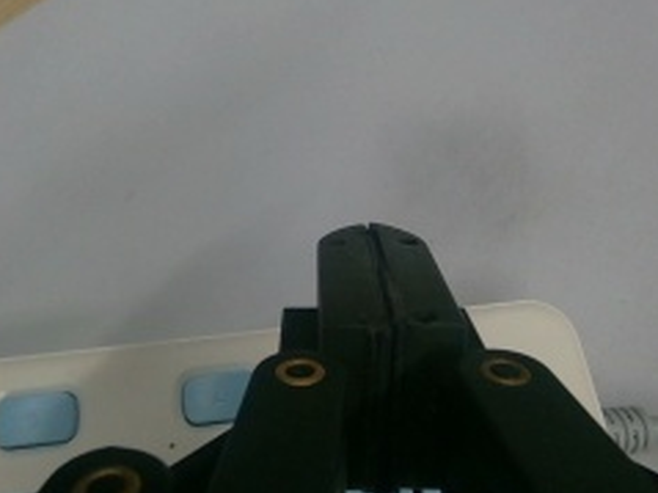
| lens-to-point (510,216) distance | 0.202 m |
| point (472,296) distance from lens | 0.190 m |
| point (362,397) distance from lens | 0.080 m |
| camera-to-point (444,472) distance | 0.081 m |
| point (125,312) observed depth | 0.176 m |
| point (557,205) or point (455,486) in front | Point (455,486) |
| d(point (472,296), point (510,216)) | 0.032 m |
